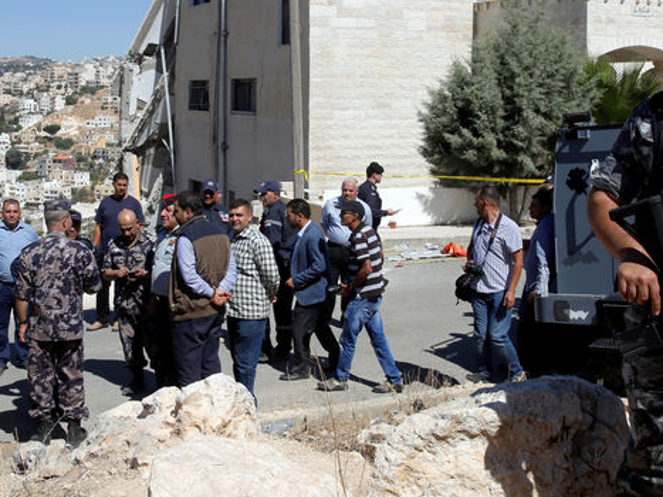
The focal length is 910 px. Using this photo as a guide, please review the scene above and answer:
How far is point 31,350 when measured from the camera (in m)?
6.59

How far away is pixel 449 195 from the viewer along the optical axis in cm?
2094

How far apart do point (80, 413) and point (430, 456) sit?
3.95 m

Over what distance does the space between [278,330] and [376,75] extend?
45.2ft

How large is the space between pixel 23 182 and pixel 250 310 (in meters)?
22.8

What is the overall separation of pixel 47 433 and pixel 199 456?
303cm

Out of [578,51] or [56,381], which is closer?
[56,381]

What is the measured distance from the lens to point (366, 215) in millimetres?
8574

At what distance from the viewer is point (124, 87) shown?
3224 centimetres

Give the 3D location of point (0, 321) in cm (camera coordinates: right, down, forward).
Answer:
(-320, 70, 890)

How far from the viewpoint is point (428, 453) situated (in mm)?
3488

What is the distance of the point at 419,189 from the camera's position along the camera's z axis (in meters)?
20.6

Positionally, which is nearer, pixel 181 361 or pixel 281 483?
pixel 281 483

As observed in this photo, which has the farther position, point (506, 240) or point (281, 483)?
point (506, 240)

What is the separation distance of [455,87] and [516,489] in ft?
58.2

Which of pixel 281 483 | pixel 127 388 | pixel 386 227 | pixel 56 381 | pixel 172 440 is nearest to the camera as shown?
pixel 281 483

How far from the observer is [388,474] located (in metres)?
3.48

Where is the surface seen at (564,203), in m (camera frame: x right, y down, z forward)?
(1.79, -0.34, 6.93)

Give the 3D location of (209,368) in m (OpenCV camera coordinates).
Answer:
(-0.93, 0.91, 6.99)

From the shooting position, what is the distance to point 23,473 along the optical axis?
558 centimetres

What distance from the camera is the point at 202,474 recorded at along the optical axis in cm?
376

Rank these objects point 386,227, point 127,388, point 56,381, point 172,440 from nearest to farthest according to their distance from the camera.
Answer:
1. point 172,440
2. point 56,381
3. point 127,388
4. point 386,227

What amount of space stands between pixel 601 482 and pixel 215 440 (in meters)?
1.73
